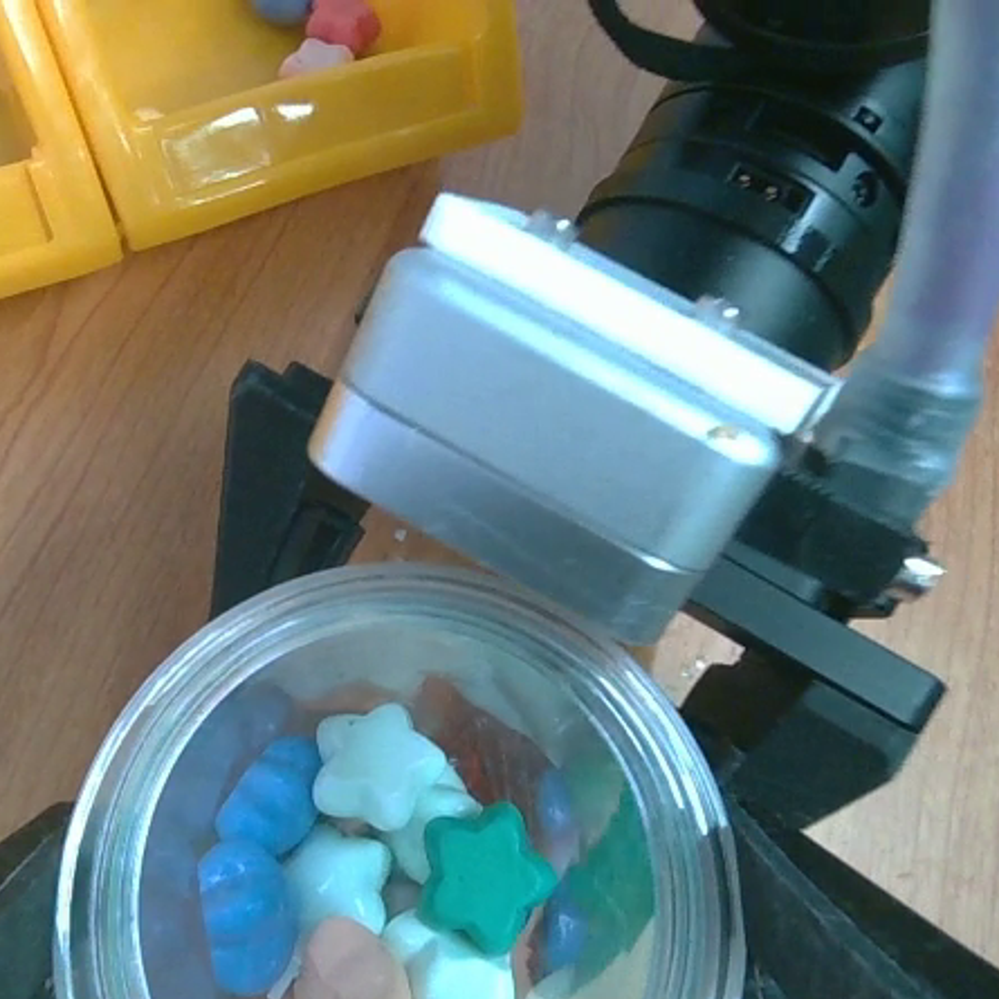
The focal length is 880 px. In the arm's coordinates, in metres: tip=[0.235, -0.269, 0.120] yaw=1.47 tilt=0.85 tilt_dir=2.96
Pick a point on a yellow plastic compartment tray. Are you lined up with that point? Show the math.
Yellow plastic compartment tray: at (207, 140)
Going straight down, the gripper lands at: (377, 881)
Gap right in the image ≈ -0.045 m
Gap up in the image ≈ 0.175 m
Image right, in the arm's axes = (cos(yaw), sin(yaw)) = (cos(1.47), sin(1.47)) = (0.101, 0.995)
Image up, in the arm's axes = (-sin(yaw), cos(yaw)) = (-0.995, 0.101)
Move = gap right × image right + gap up × image up = -0.045 × (0.101, 0.995) + 0.175 × (-0.995, 0.101) = (-0.179, -0.027) m
New position = tip + move = (0.235, -0.269) + (-0.179, -0.027) = (0.056, -0.296) m
Length of the move = √((-0.179)² + (-0.027)²) = 0.181 m
Lined up (within 0.02 m)? 0.181 ≥ 0.02, so no
